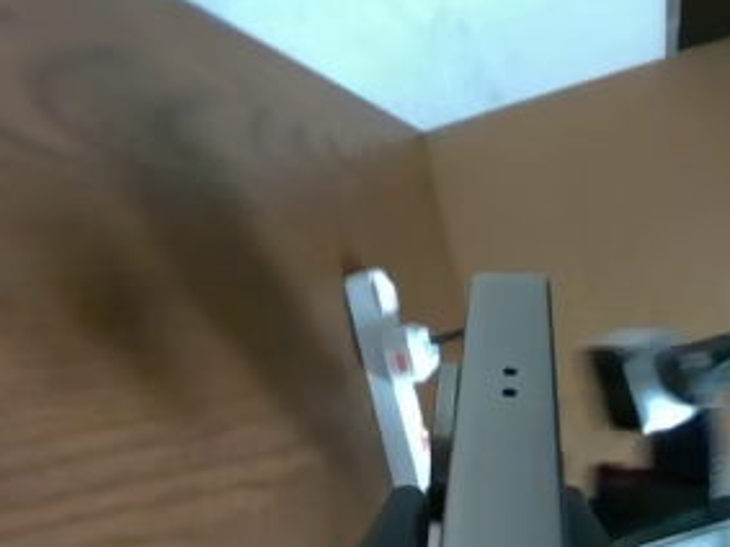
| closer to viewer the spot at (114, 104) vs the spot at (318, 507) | the spot at (114, 104) |
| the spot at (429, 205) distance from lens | 1.15 m |
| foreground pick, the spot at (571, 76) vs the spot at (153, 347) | the spot at (153, 347) |
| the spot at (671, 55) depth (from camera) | 1.05 m |
